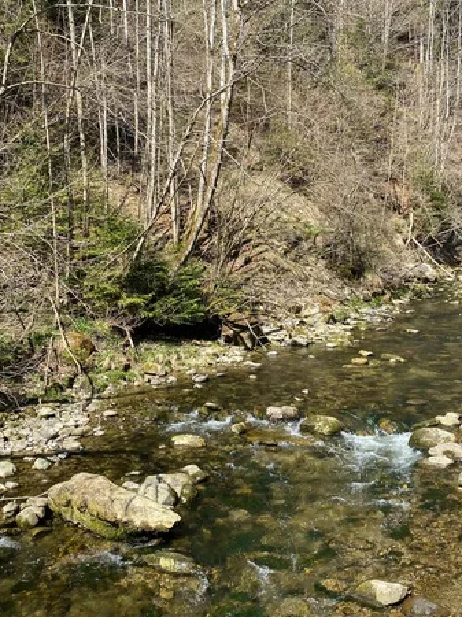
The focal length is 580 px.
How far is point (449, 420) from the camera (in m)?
7.973
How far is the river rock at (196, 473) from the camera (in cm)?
659.0
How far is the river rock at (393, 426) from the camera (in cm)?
798.4
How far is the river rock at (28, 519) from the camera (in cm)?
556.6
